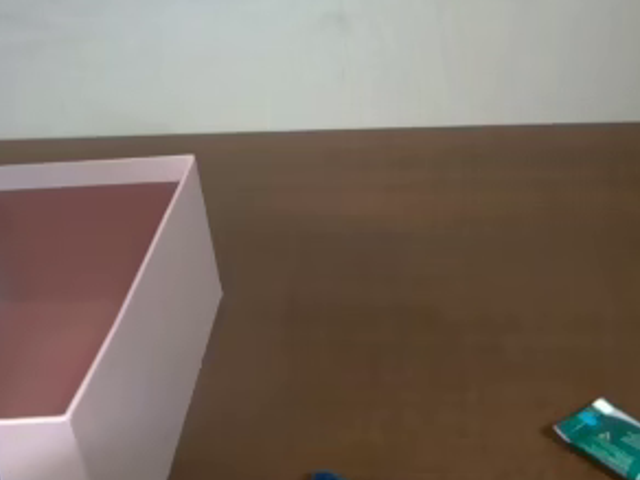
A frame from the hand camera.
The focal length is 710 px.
distance from camera to the spot at 410,233 = 0.475 m
camera range to the spot at 58,470 = 0.230 m
straight-line distance the spot at 410,233 to the spot at 191,47 = 0.279 m
nearest pick (the spot at 261,472, the spot at 299,240) = the spot at 261,472
the spot at 299,240 to the spot at 58,470 straight line = 0.269 m
